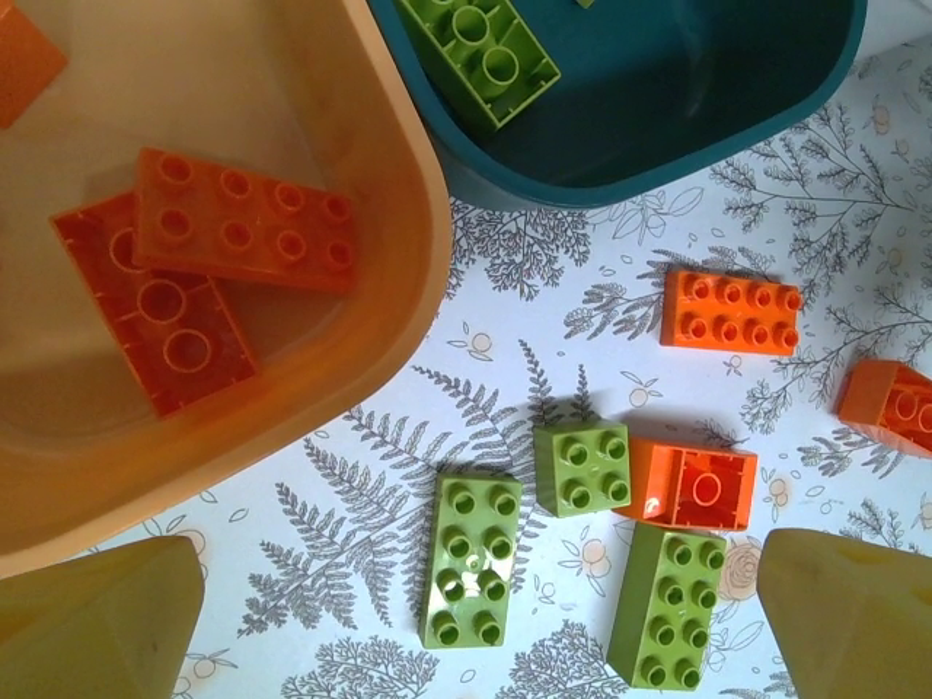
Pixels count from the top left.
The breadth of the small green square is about 3.6 centimeters.
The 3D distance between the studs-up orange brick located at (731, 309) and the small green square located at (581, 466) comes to 9.8 centimeters.
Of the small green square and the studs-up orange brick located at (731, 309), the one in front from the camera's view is the small green square.
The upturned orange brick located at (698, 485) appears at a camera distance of 23.0 centimeters.
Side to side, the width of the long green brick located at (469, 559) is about 3.2 centimeters.
